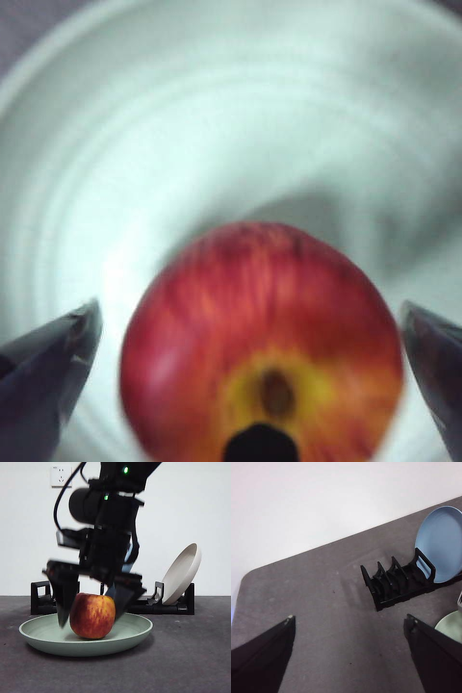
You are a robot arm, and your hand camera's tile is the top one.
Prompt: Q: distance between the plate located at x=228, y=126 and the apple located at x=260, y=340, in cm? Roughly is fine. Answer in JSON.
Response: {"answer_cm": 8}

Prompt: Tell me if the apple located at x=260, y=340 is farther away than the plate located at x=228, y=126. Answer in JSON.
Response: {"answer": false}

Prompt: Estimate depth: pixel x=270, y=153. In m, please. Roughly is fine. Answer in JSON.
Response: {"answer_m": 0.14}

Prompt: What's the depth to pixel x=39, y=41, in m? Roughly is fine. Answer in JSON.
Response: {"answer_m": 0.15}

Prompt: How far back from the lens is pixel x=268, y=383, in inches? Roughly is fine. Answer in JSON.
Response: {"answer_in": 3}

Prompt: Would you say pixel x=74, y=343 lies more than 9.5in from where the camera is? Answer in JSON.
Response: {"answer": false}

